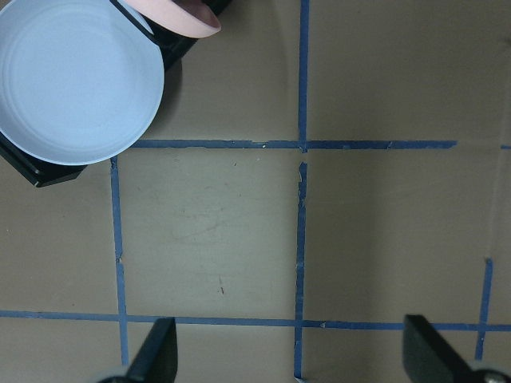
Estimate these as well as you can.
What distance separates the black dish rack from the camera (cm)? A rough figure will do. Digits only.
42
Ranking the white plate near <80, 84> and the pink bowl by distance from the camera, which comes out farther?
white plate
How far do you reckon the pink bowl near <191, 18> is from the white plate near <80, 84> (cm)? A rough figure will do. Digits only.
21
